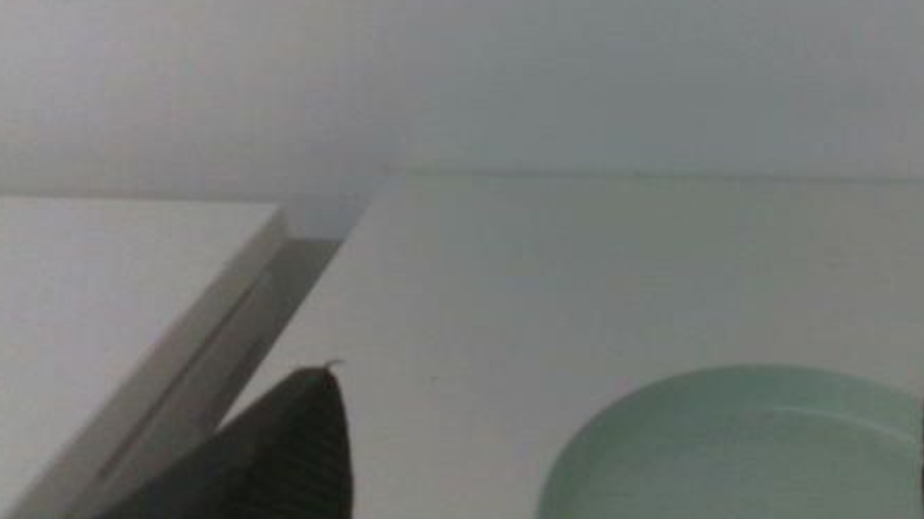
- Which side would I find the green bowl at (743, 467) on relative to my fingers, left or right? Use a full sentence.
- The lateral correction needed for the green bowl at (743, 467) is to the right.
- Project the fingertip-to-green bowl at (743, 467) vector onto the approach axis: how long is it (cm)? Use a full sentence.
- Measured along the approach axis, the fingertips are short of the green bowl at (743, 467) by 21.8 centimeters.
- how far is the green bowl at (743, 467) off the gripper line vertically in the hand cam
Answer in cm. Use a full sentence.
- In gripper coordinates, the vertical delta from the gripper's pointing axis to the green bowl at (743, 467) is 17.2 centimeters down.
